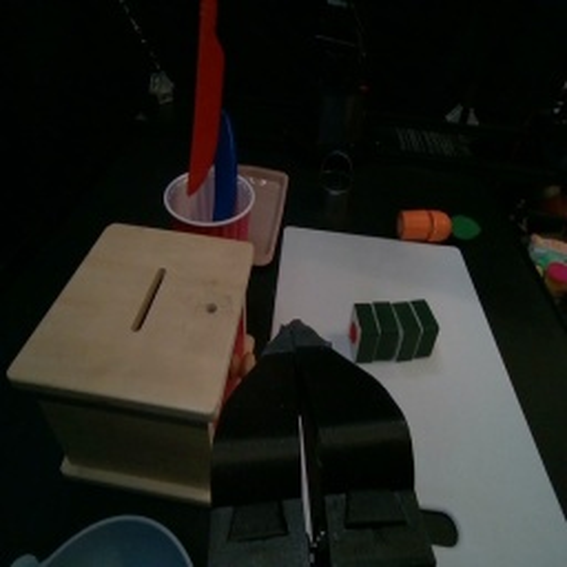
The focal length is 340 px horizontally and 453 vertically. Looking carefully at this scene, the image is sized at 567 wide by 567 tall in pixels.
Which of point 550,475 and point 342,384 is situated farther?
point 550,475

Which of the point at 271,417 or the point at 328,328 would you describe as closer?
the point at 271,417

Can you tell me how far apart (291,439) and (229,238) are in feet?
1.01

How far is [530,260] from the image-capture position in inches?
20.94

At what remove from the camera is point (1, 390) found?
14.20 inches

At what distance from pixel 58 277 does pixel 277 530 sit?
1.666ft

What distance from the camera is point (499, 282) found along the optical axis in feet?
1.65

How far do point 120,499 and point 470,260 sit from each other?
526 mm

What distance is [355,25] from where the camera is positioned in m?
0.66

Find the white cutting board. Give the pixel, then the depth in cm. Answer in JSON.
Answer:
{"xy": [455, 410], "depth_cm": 36.7}

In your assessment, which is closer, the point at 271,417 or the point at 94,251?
the point at 271,417

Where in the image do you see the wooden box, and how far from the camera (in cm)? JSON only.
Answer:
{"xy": [133, 335], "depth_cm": 26.4}

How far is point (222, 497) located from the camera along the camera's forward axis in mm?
70

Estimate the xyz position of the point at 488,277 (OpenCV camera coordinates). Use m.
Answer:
(0.307, -0.014, 0.509)

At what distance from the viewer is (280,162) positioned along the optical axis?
27.00 inches

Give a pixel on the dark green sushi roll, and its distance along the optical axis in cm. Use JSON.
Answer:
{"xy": [395, 331], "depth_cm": 36.8}

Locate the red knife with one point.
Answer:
(207, 91)

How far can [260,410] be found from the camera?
8.3 cm

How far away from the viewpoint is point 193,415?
23.2 centimetres

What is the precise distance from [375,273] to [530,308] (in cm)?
21.6

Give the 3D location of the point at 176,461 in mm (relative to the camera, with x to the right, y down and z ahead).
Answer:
(-89, 106, 279)
